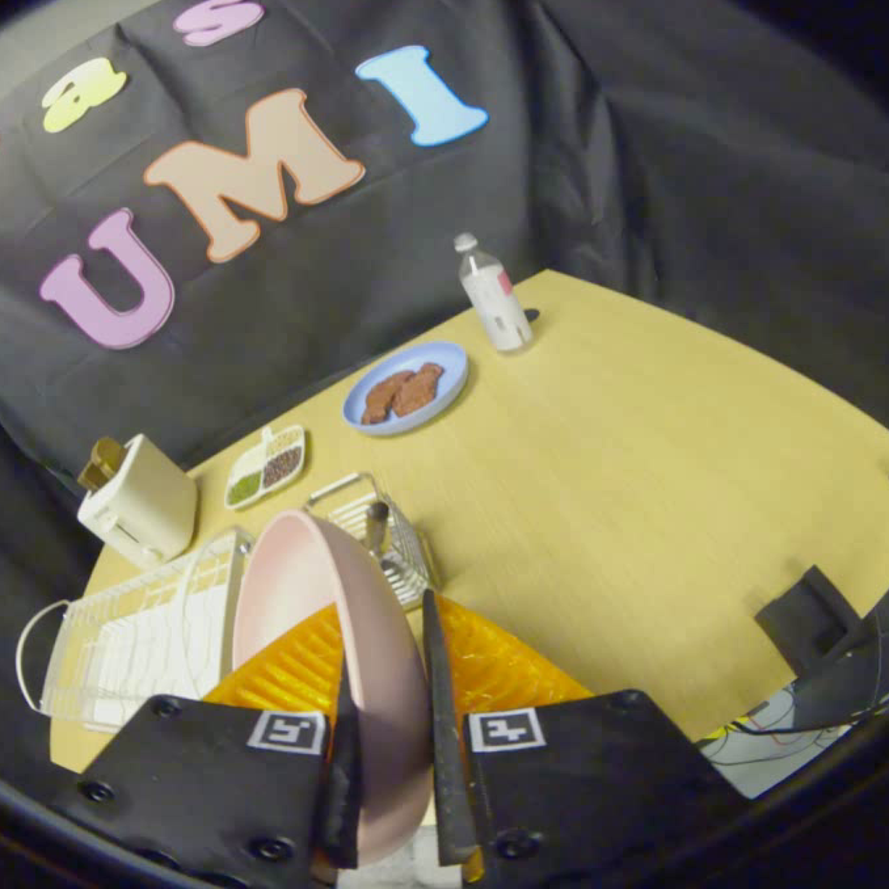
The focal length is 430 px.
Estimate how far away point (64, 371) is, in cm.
76.6
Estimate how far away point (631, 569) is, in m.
0.27
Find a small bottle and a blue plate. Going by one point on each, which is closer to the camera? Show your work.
Small bottle: at (481, 274), depth: about 50.5 cm
Blue plate: at (441, 353), depth: about 64.4 cm
Comparison: 50.5 < 64.4
Answer: small bottle
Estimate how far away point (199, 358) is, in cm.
85.9
